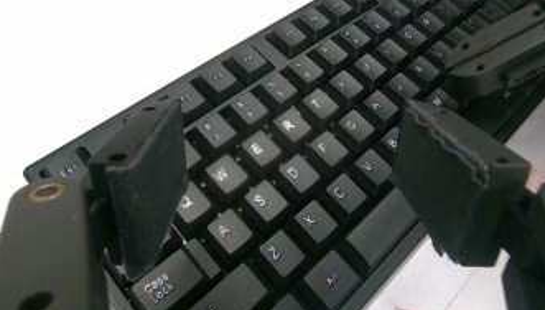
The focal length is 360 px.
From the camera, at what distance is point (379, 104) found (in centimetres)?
17.6

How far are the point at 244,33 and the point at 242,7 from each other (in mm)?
23

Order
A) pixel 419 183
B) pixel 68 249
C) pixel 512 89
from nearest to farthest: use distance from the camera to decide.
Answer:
pixel 68 249 < pixel 419 183 < pixel 512 89

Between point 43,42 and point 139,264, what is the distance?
0.167 m

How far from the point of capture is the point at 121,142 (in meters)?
0.083

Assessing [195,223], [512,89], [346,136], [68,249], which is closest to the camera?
[68,249]

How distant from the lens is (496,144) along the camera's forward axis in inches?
3.27

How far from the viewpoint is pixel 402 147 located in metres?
0.104

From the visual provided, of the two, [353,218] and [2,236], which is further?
[353,218]

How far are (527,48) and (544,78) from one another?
0.068 m

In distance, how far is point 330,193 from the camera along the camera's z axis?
0.493ft

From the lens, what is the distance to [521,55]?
15.5cm

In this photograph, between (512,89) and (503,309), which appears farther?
(512,89)

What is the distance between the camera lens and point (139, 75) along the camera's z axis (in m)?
0.187

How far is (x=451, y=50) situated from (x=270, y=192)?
133 mm

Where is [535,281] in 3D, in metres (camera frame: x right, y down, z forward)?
(0.049, 0.023, 0.066)

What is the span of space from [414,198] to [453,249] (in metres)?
0.019

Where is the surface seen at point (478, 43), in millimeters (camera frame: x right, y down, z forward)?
(100, -54, 174)

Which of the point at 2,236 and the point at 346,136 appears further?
the point at 346,136

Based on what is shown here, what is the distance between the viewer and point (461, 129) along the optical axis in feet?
0.297

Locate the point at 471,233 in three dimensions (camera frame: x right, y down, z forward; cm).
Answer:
(4.4, 1.7, 7.9)

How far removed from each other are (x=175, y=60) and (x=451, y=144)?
0.153 metres

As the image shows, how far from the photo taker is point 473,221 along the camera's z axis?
0.078 meters
